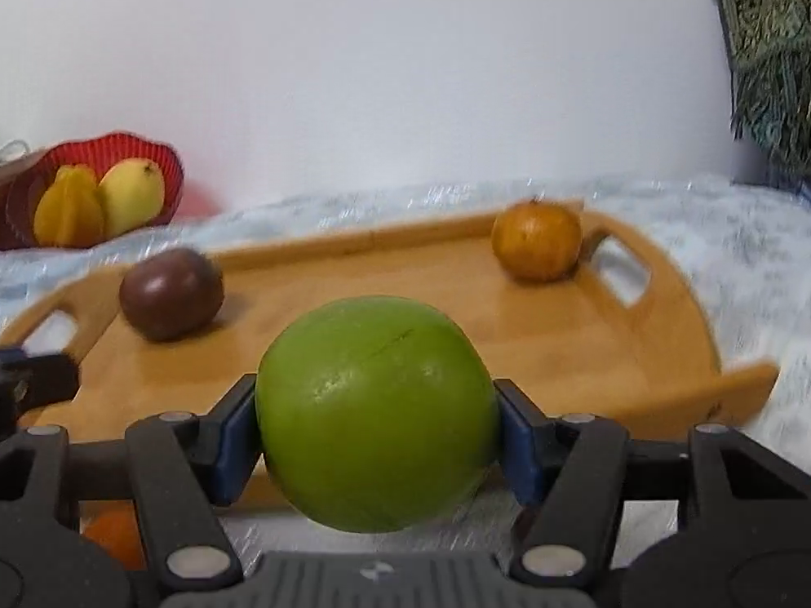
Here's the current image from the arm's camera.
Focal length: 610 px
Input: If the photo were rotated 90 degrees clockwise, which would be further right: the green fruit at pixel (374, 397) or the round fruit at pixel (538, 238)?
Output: The round fruit
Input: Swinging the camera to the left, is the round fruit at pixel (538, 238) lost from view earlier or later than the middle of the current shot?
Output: Earlier
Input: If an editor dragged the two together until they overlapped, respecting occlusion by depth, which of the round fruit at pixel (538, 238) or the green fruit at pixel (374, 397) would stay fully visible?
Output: The green fruit
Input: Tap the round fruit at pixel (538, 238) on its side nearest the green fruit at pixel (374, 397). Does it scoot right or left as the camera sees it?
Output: Right
